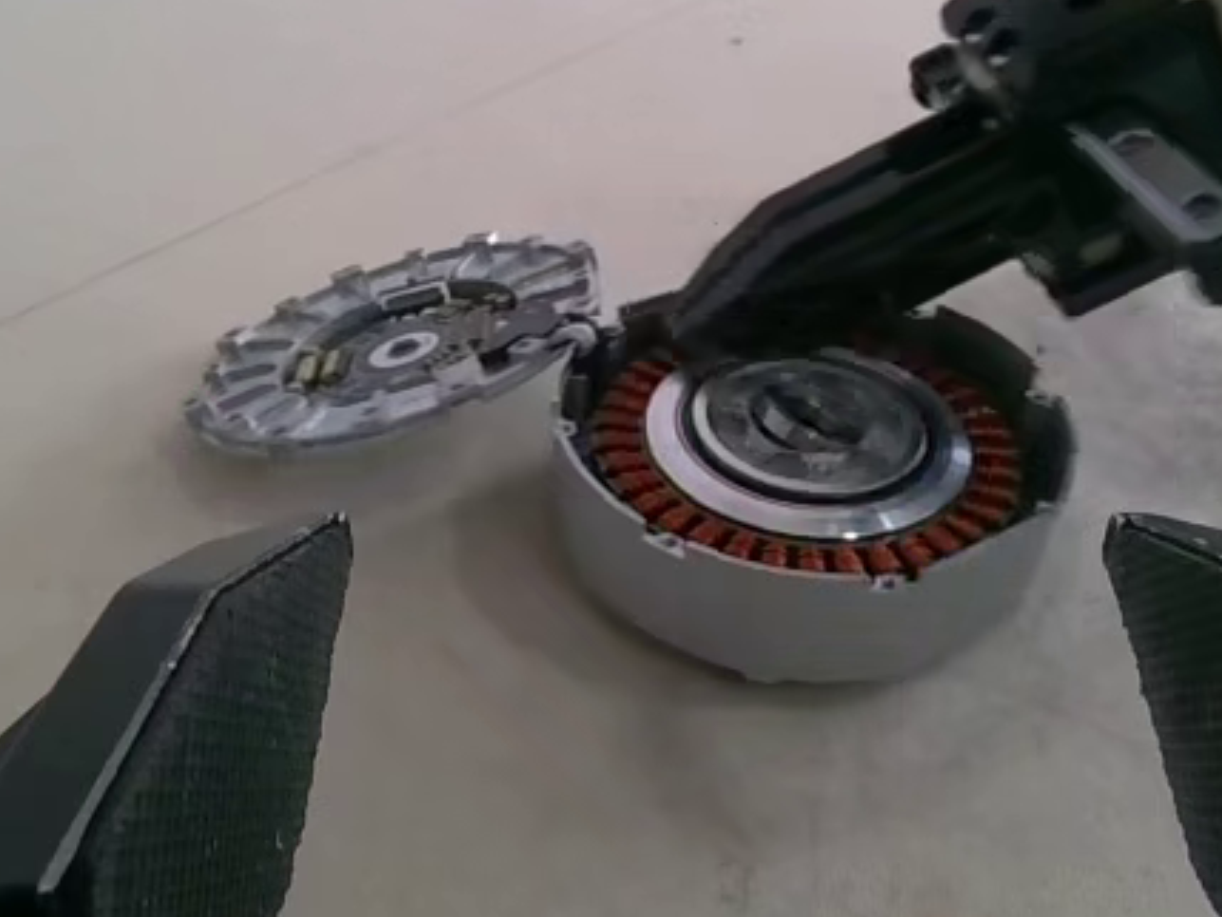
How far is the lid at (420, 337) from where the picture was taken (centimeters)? It's about 23.6cm away.
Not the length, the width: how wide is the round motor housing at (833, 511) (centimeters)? 8.3cm
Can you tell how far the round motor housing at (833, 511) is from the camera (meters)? The depth is 0.179m.
